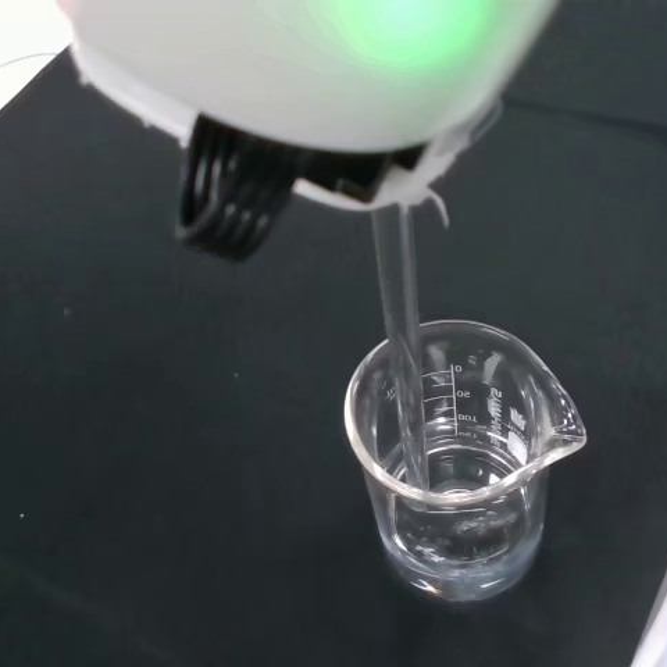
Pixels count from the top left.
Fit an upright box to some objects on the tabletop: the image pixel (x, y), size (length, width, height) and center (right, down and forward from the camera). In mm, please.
- clear glass beaker: [496, 417]; [68, 65, 99]; [45, 52, 308] mm

